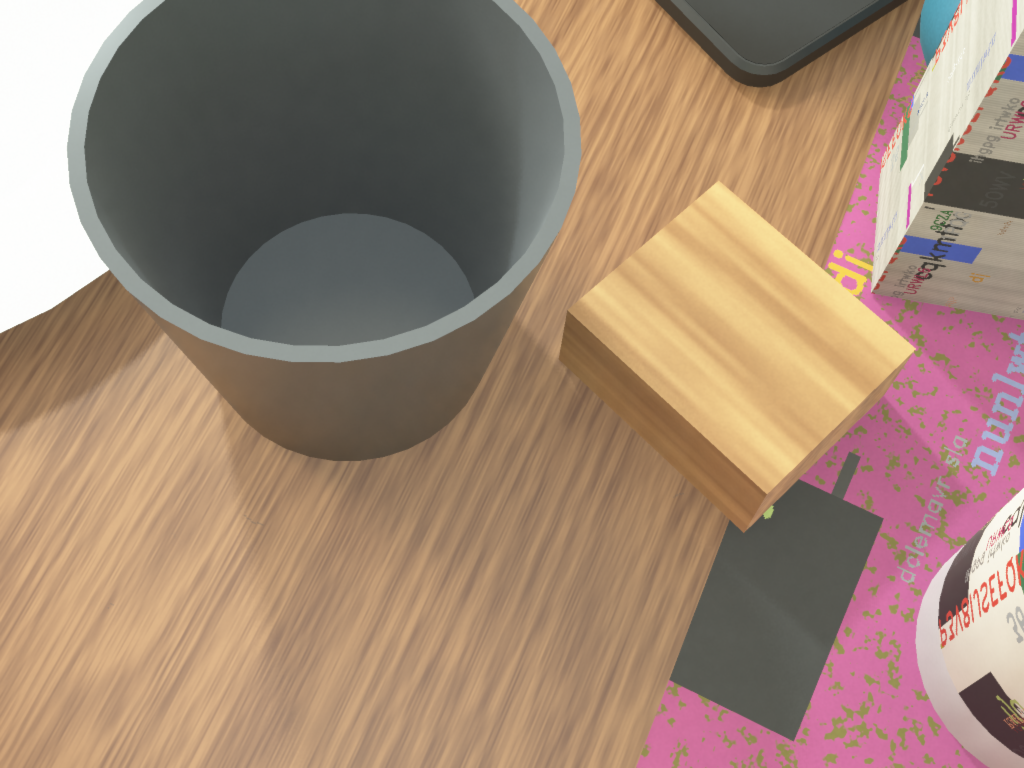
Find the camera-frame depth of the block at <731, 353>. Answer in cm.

29.8

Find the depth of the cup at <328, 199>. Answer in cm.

32.6

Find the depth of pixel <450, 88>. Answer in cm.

29.0

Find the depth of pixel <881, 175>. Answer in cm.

34.4

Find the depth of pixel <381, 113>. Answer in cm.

30.4

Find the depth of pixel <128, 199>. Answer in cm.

26.7

